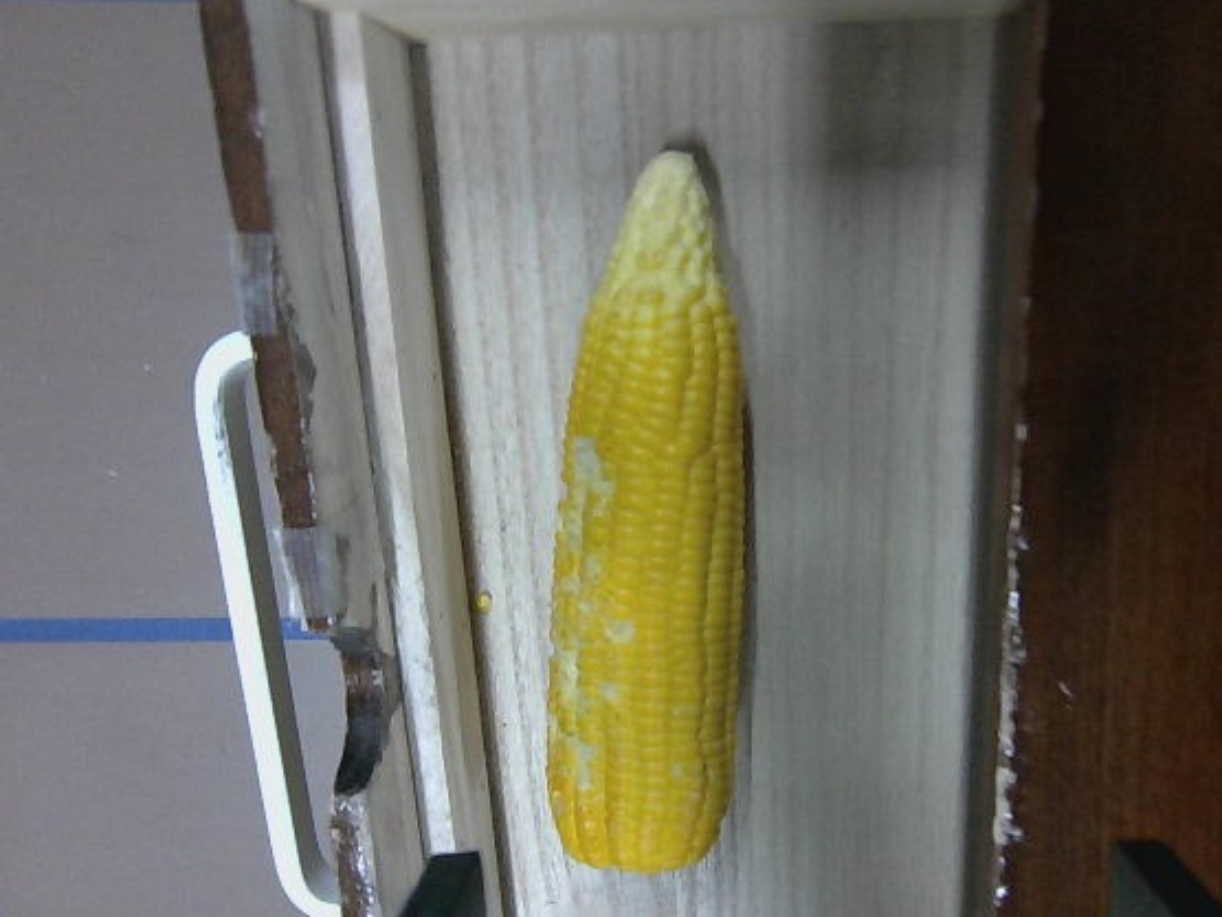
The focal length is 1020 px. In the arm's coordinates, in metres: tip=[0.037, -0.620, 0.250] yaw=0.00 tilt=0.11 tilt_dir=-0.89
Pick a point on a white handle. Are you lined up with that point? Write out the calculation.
White handle: at (223, 379)
Where the gripper would land: (732, 652)
Offset right in the image ≈ -0.124 m
Offset up in the image ≈ 0.071 m
Image right, in the arm's axes = (cos(yaw), sin(yaw)) = (cos(0.00), sin(0.00)) = (1.000, 0.000)
Image up, in the arm's axes = (-sin(yaw), cos(yaw)) = (0.000, 1.000)
Move = offset right × image right + offset up × image up = -0.124 × (1.000, 0.000) + 0.071 × (0.000, 1.000) = (-0.124, 0.071) m
Target = tip + move = (0.037, -0.620) + (-0.124, 0.071) = (-0.087, -0.549) m
Length of the move = √((-0.124)² + 0.071²) = 0.143 m
Lined up (within 0.02 m)? 0.143 ≥ 0.02, so no
